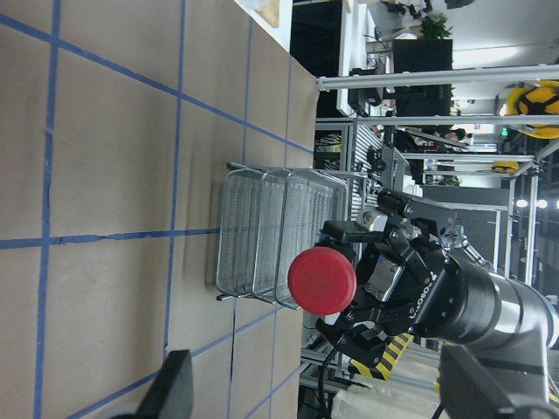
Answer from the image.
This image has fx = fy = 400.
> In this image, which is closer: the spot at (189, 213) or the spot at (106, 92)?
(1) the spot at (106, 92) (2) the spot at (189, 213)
(1) the spot at (106, 92)
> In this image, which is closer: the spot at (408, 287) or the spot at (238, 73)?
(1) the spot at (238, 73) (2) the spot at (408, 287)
(2) the spot at (408, 287)
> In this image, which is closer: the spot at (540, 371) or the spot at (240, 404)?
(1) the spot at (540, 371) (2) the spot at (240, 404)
(1) the spot at (540, 371)
